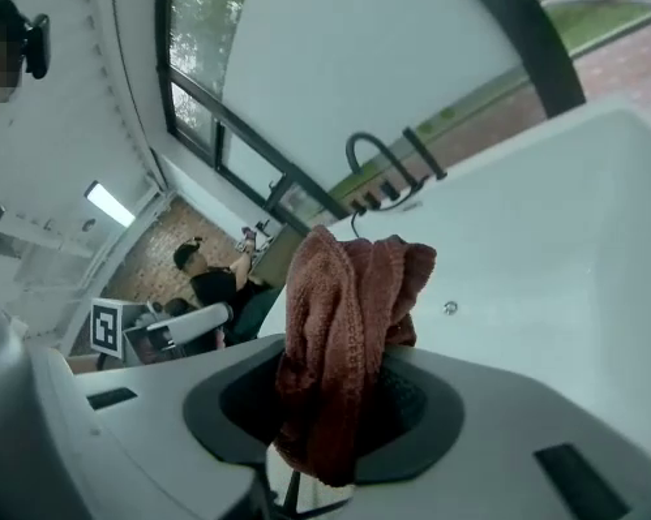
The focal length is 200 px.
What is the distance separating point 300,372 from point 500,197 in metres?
0.64

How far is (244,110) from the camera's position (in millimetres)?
1183

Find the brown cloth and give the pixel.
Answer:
[346,340]

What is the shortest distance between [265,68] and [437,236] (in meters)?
1.33

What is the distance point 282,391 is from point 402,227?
0.76 meters

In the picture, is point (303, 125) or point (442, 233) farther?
point (303, 125)

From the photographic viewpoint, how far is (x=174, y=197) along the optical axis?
2507mm

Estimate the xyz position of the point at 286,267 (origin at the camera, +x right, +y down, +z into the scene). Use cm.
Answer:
(-28.2, 5.8, 140.8)

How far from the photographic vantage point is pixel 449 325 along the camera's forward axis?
0.68 meters

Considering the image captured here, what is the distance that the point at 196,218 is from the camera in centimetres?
267.4

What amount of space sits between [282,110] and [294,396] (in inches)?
58.03

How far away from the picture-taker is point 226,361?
75mm

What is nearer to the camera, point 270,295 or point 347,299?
point 347,299

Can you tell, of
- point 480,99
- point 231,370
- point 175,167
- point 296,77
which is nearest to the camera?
point 231,370

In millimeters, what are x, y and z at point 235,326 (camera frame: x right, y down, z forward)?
(-614, 464, 1272)

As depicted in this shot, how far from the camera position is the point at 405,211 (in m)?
0.68

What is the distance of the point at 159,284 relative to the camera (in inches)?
91.26

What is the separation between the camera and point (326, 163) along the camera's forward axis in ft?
4.40
